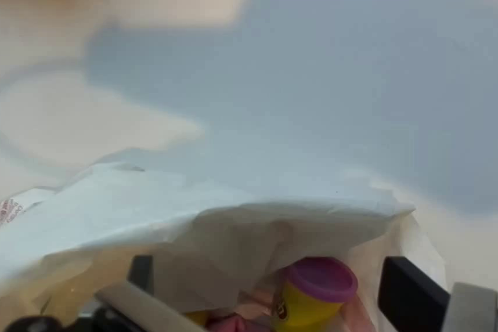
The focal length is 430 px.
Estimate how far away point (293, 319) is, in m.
0.28
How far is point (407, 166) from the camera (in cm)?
28.7
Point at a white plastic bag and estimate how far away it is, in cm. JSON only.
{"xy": [223, 234], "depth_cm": 24.1}
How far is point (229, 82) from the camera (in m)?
0.28
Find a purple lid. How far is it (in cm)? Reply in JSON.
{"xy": [318, 274], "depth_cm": 26.9}
